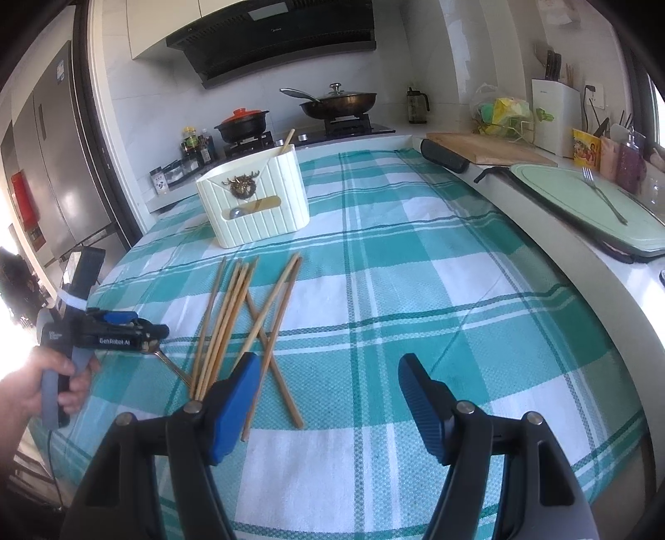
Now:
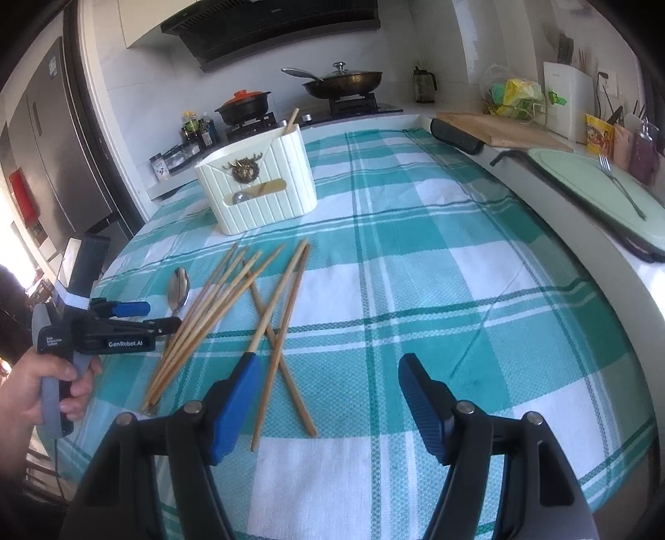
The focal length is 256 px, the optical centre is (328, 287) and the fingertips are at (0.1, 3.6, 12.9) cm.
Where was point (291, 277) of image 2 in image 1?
[283, 287]
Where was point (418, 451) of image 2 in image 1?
[399, 441]
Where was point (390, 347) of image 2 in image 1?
[373, 347]
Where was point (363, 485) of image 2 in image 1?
[347, 473]
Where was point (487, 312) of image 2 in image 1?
[465, 316]
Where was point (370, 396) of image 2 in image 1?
[353, 391]
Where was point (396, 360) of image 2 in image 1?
[379, 359]
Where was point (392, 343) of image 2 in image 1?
[374, 344]
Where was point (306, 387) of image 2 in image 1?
[295, 384]
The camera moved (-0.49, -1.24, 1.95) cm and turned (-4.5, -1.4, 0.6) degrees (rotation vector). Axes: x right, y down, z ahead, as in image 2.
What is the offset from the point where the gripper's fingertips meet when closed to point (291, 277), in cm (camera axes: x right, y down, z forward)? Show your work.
In image 1: (283, 287)
Lens distortion: small
With the camera's turn undone = (283, 287) rotated by (4.5, 1.4, -0.6) degrees = (289, 267)
Shift in y = 267 - 277 = -10 px
Pixels from centre = 267 - 287 = -20 px
Depth = (focal length * move down - pixels from centre * move ahead) / shift = (256 * (-1.24) - (-20) * 1.95) / (-10) = (-317.44 - (-39)) / (-10) = -278.44 / (-10) = 27.8 cm
Right of the camera = (x - centre x) * depth / focal length = (291 - 328) * 27.8 / 256 = -4.0 cm
Down from the camera = (y - centre y) * depth / focal length = (277 - 287) * 27.8 / 256 = -1.1 cm
From the fingertips = (right, down, depth) - fingertips = (-4.0, -1.1, 27.8) - (0.1, 3.6, 12.9) = (-4.1, -4.7, 14.9) cm
If I closed now, would that point be between the fingertips? no
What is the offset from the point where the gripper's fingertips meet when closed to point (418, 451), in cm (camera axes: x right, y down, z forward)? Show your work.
In image 1: (399, 441)
Lens distortion: too large to triangulate
Depth: about 12.7 cm
Right of the camera: about 5.6 cm
Down from the camera: about 10.1 cm
From the fingertips = (right, down, depth) - fingertips = (5.6, 10.1, 12.7) - (0.1, 3.6, 12.9) = (5.5, 6.5, -0.2) cm
If I closed now, would that point be between the fingertips? no
